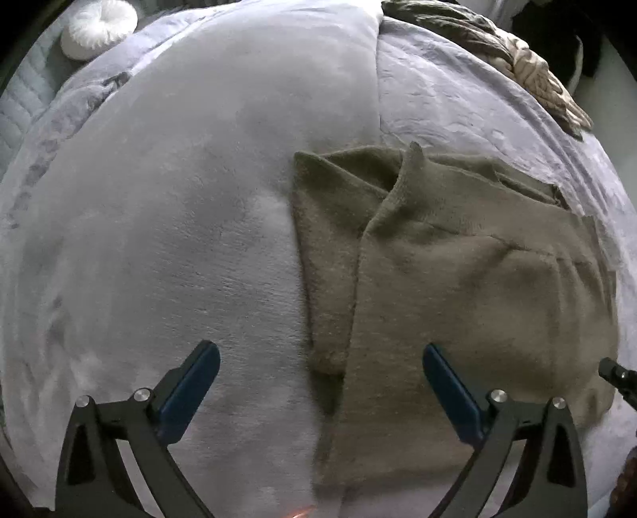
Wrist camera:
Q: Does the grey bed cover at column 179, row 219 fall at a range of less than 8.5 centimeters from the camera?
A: No.
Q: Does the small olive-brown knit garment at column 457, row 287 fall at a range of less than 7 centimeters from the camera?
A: No.
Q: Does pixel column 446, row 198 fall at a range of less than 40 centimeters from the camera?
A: Yes.
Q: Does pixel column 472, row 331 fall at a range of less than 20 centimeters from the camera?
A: Yes.
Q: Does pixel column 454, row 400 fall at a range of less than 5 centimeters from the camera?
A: No.
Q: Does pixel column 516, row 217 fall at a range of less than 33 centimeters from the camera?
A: Yes.
